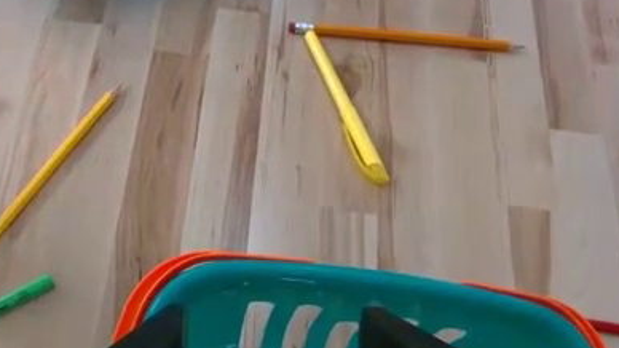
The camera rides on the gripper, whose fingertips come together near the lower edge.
fingertips—the yellow pencil at 83,126 distance? Roughly is fine. Say it as you would aloud.
Thirty centimetres.
sideways and vertical correction to aim the gripper at the yellow-orange pencil at 410,37? Roughly is fine. Say it as you would aloud.
Right: thirteen centimetres / up: seven centimetres.
How far must the jaws travel forward to reach the level of the yellow-orange pencil at 410,37? Roughly is fine. Say it as you would aloud.
Thirty-five centimetres.
